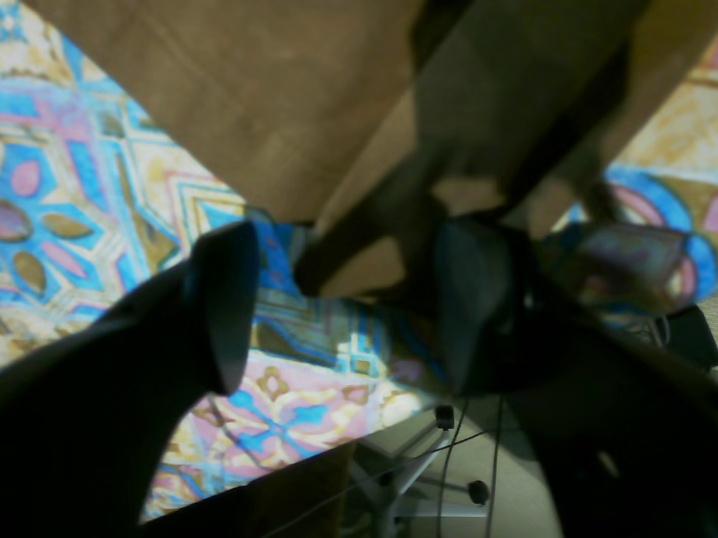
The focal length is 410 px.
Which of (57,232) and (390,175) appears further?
(57,232)

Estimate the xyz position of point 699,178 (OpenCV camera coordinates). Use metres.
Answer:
(0.082, -0.022, 0.096)

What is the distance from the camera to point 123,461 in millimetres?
71

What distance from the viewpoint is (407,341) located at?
0.464ft

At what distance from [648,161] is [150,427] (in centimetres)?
12.4

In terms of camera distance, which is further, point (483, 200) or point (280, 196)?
point (280, 196)

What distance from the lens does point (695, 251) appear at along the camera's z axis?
106 millimetres

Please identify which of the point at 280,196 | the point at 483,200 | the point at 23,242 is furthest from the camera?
the point at 23,242

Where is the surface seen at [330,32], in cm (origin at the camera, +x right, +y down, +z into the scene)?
(-0.7, -5.5, 9.4)

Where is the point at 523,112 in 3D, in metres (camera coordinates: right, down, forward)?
(0.038, -0.036, 0.094)

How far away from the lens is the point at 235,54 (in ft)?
0.331

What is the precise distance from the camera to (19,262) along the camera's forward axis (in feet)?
0.503

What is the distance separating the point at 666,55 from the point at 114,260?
16.8cm

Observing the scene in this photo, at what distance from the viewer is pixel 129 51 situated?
0.343 feet

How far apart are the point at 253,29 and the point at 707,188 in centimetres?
11.6

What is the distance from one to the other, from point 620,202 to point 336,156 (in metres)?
0.074

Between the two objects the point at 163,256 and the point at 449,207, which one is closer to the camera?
the point at 449,207

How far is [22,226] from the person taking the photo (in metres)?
0.143

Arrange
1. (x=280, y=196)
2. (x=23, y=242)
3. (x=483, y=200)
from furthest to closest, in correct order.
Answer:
(x=23, y=242) → (x=280, y=196) → (x=483, y=200)

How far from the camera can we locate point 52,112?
11.8 centimetres

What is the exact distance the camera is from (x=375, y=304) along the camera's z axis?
13.4 centimetres

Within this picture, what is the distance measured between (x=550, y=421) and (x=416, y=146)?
6.9cm
